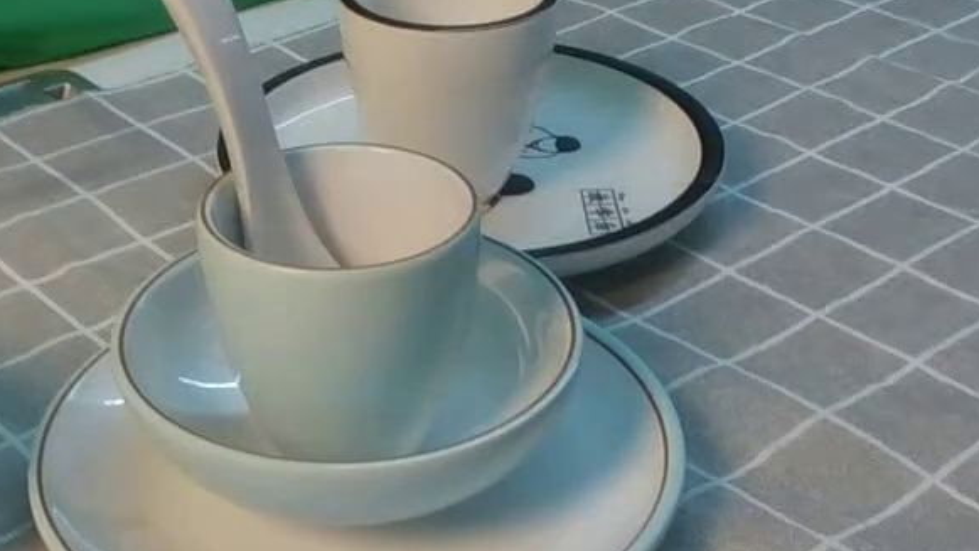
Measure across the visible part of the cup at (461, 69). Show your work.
True span ≈ 7.1 cm
Edge pixels: (341, 36), (537, 90)
Span in the image = √((537 - 341)² + (90 - 36)²) = 203 px
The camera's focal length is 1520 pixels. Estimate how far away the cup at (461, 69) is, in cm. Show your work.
Distance from the camera = focal length · true span / span in the image = 1520 · 7.1 / 203 = 53.2 cm
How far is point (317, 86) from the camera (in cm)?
61.6
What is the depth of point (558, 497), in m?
0.42
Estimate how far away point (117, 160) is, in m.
0.61
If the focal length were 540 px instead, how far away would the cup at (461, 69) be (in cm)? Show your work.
Distance from the camera = focal length · true span / span in the image = 540 · 7.1 / 203 = 18.9 cm
